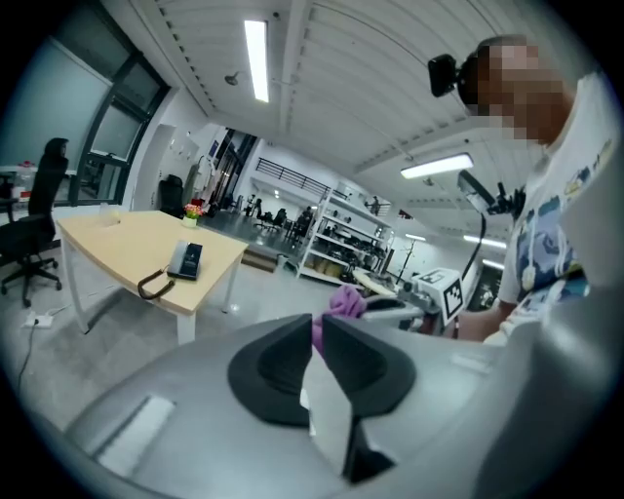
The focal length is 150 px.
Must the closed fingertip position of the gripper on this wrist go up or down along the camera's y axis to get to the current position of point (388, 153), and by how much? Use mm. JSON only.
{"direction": "up", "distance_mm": 1612}

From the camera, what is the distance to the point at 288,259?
319.2 cm

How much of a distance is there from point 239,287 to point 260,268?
0.85m

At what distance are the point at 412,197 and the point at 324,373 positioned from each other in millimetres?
4081

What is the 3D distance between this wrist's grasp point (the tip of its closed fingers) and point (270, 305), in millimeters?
1836

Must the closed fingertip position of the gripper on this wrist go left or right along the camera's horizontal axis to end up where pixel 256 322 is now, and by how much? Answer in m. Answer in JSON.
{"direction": "left", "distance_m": 0.587}

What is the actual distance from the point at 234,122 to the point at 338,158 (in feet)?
8.20

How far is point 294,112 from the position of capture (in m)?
1.98

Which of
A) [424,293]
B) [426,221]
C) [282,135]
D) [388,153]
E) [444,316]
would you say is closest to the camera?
[444,316]

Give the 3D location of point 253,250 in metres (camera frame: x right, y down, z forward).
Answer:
(-1.279, 0.129, 3.018)

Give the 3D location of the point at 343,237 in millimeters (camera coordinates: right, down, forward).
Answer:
(633, -162, 3067)

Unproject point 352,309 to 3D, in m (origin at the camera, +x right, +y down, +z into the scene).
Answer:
(0.055, 0.091, 0.194)

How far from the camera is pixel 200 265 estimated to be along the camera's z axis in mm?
590

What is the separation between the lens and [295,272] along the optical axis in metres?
3.10

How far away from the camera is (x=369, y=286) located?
60.46 inches

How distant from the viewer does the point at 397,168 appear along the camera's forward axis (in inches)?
95.97

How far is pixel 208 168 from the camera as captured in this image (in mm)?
2888

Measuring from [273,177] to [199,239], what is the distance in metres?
4.11

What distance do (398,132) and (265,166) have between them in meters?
3.99

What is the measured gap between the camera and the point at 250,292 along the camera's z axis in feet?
5.86

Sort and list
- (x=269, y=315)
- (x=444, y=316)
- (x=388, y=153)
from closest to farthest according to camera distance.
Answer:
(x=444, y=316), (x=269, y=315), (x=388, y=153)

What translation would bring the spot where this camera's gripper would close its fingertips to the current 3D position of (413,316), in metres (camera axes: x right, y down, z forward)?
(0.142, 0.054, 0.073)

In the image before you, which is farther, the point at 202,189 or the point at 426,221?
the point at 426,221

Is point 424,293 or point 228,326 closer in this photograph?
point 424,293

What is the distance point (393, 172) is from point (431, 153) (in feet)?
3.59

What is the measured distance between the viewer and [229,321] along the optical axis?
1188mm

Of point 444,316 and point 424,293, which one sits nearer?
point 444,316
